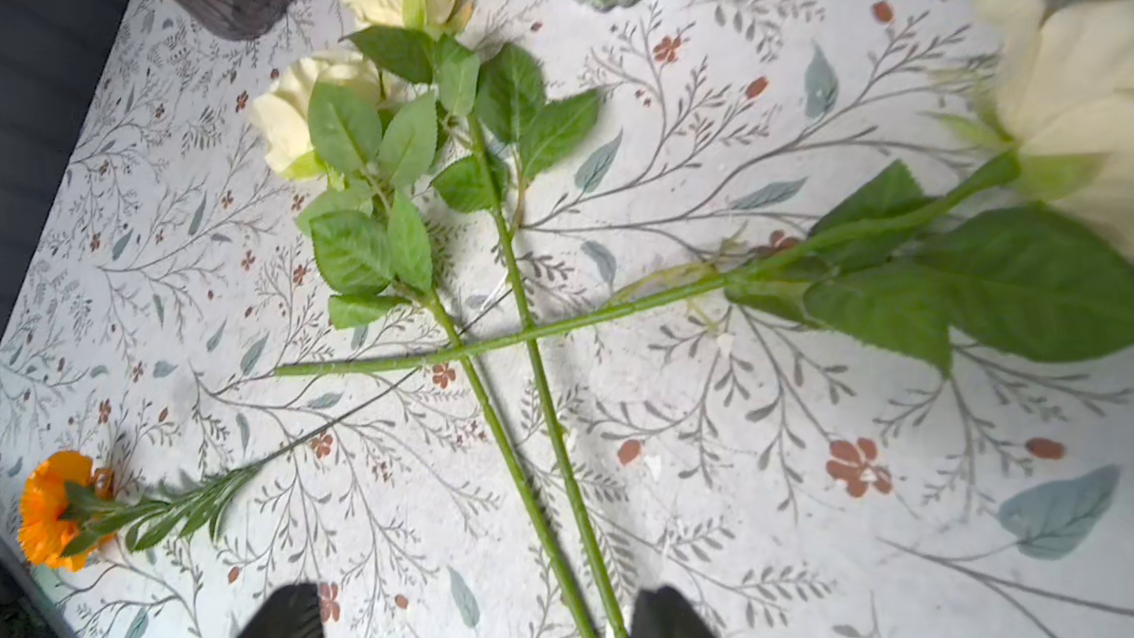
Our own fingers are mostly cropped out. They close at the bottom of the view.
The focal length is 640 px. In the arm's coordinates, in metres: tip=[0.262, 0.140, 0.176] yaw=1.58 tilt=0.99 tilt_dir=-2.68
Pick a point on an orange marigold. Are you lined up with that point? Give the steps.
Orange marigold: at (45, 533)
Spot straight below the gripper: (747, 572)
Offset right in the image ≈ -0.414 m
Offset up in the image ≈ 0.009 m
Image right, in the arm's axes = (cos(yaw), sin(yaw)) = (cos(1.58), sin(1.58)) = (-0.009, 1.000)
Image up, in the arm's axes = (-sin(yaw), cos(yaw)) = (-1.000, -0.009)
Move = offset right * image right + offset up * image up = -0.414 * (-0.009, 1.000) + 0.009 * (-1.000, -0.009) = (-0.005, -0.414) m
Goal = tip + move = (0.262, 0.140) + (-0.005, -0.414) = (0.257, -0.274) m
Length of the move = sqrt((-0.005)^2 + (-0.414)^2) = 0.414 m
Lined up (within 0.02 m)? 0.414 >= 0.02, so no
